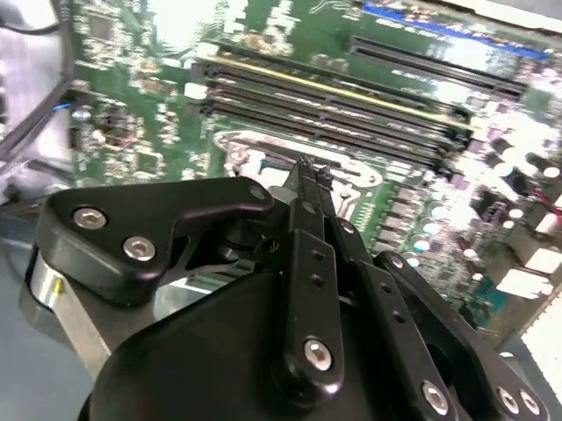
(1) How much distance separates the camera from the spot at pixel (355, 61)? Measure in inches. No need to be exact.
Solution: 7in
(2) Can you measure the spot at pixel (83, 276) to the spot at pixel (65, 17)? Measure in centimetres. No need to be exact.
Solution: 18cm
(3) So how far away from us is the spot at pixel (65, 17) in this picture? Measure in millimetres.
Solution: 181mm
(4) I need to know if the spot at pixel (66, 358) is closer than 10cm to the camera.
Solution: No
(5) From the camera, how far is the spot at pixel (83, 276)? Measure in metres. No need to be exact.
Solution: 0.07m
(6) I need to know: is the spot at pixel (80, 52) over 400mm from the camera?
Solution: No
